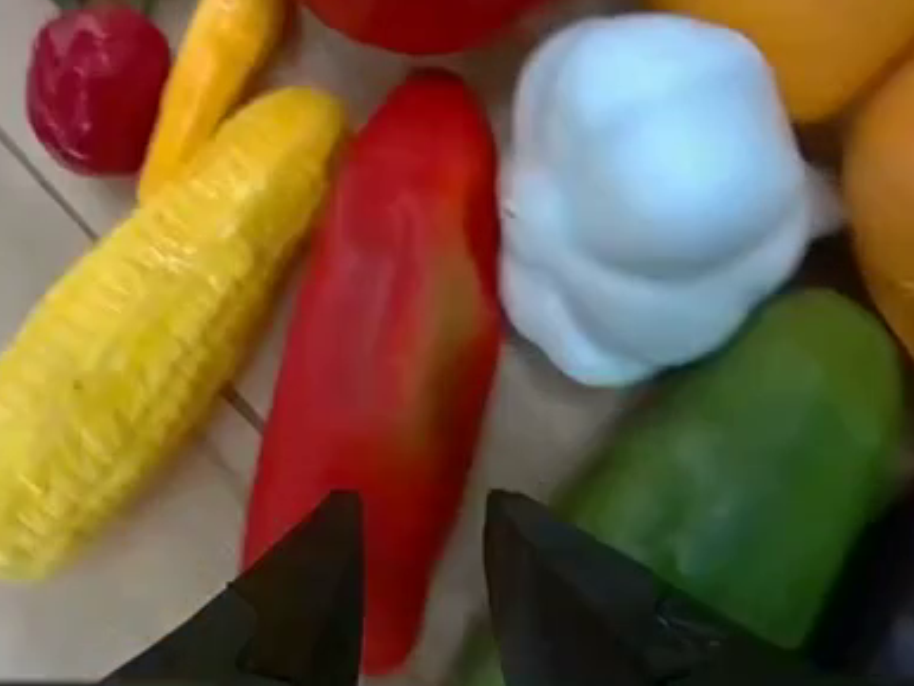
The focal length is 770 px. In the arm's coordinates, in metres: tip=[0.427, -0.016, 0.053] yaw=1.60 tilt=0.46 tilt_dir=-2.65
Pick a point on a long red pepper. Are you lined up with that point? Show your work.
Long red pepper: pixel (385, 359)
Spot straight below the gripper: (450, 500)
Error right in the image ~ -0.010 m
Error up in the image ~ 0.025 m
Image right, in the arm's axes = (cos(yaw), sin(yaw)) = (cos(1.60), sin(1.60)) = (-0.029, 1.000)
Image up, in the arm's axes = (-sin(yaw), cos(yaw)) = (-1.000, -0.029)
Move = error right * image right + error up * image up = -0.010 * (-0.029, 1.000) + 0.025 * (-1.000, -0.029) = (-0.025, -0.011) m
New position = tip + move = (0.427, -0.016) + (-0.025, -0.011) = (0.402, -0.027) m
Length of the move = sqrt((-0.025)**2 + (-0.011)**2) = 0.027 m
Lined up (within 0.02 m)? 0.027 >= 0.02, so no
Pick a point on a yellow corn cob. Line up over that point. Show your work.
Yellow corn cob: pixel (124, 343)
Spot straight below the gripper: (450, 500)
Error right in the image ~ -0.060 m
Error up in the image ~ 0.029 m
Image right, in the arm's axes = (cos(yaw), sin(yaw)) = (cos(1.60), sin(1.60)) = (-0.029, 1.000)
Image up, in the arm's axes = (-sin(yaw), cos(yaw)) = (-1.000, -0.029)
Move = error right * image right + error up * image up = -0.060 * (-0.029, 1.000) + 0.029 * (-1.000, -0.029) = (-0.027, -0.061) m
New position = tip + move = (0.427, -0.016) + (-0.027, -0.061) = (0.400, -0.077) m
Length of the move = sqrt((-0.027)**2 + (-0.061)**2) = 0.067 m
Lined up already (within 0.02 m)? 0.067 >= 0.02, so no
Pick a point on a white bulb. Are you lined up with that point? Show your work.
White bulb: pixel (649, 191)
Spot straight below the gripper: (450, 500)
Error right in the image ~ 0.031 m
Error up in the image ~ 0.047 m
Image right, in the arm's axes = (cos(yaw), sin(yaw)) = (cos(1.60), sin(1.60)) = (-0.029, 1.000)
Image up, in the arm's axes = (-sin(yaw), cos(yaw)) = (-1.000, -0.029)
Move = error right * image right + error up * image up = 0.031 * (-0.029, 1.000) + 0.047 * (-1.000, -0.029) = (-0.048, 0.030) m
New position = tip + move = (0.427, -0.016) + (-0.048, 0.030) = (0.379, 0.014) m
Length of the move = sqrt((-0.048)**2 + 0.030**2) = 0.057 m
Lined up (within 0.02 m)? 0.057 >= 0.02, so no
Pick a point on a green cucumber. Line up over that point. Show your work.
Green cucumber: pixel (730, 487)
Spot straight below the gripper: (450, 500)
Error right in the image ~ 0.046 m
Error up in the image ~ 0.004 m
Image right, in the arm's axes = (cos(yaw), sin(yaw)) = (cos(1.60), sin(1.60)) = (-0.029, 1.000)
Image up, in the arm's axes = (-sin(yaw), cos(yaw)) = (-1.000, -0.029)
Move = error right * image right + error up * image up = 0.046 * (-0.029, 1.000) + 0.004 * (-1.000, -0.029) = (-0.005, 0.046) m
New position = tip + move = (0.427, -0.016) + (-0.005, 0.046) = (0.422, 0.030) m
Length of the move = sqrt((-0.005)**2 + 0.046**2) = 0.046 m
Lined up already (within 0.02 m)? 0.046 >= 0.02, so no
